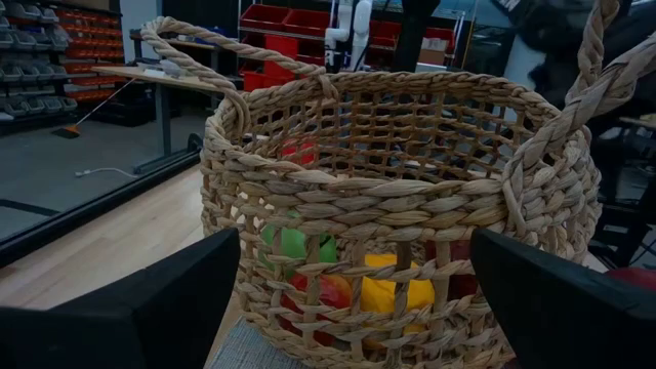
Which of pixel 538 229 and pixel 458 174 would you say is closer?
pixel 538 229

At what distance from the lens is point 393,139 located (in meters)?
0.39

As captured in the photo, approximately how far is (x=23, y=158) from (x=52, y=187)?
0.76 metres

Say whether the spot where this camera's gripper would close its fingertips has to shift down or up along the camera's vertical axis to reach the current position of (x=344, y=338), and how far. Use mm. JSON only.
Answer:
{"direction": "down", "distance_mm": 60}

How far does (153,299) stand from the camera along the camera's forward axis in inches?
2.45

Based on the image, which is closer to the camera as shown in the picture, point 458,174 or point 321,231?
point 321,231

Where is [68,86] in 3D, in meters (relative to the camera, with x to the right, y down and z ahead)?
(-3.165, -1.215, 3.958)

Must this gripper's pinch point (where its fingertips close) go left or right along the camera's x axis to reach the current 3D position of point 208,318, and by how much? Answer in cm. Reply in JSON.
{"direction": "left", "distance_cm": 4.2}

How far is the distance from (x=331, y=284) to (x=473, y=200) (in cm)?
8.7

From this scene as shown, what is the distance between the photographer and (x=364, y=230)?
151 millimetres

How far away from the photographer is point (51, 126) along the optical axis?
3.83 m

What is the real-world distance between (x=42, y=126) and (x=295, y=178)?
15.982 ft

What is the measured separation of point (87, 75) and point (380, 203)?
17.346 ft

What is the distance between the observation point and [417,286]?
173 mm

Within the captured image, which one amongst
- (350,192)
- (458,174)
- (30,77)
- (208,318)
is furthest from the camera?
(30,77)

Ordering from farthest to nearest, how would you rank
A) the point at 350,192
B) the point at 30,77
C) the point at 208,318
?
1. the point at 30,77
2. the point at 350,192
3. the point at 208,318

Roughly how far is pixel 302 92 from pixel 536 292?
0.30m

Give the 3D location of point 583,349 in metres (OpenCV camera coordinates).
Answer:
(0.051, 0.033, 0.067)

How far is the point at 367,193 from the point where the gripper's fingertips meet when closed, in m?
0.04

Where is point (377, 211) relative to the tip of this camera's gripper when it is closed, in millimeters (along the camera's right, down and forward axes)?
(11, -8, 40)

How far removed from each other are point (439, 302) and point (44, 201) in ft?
9.68

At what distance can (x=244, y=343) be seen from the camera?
0.27m

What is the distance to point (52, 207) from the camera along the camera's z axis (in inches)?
87.39

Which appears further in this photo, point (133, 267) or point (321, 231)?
point (133, 267)

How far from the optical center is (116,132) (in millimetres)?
3972

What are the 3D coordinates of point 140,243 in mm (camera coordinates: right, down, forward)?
(-237, 70, 411)

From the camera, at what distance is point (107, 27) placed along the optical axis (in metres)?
4.34
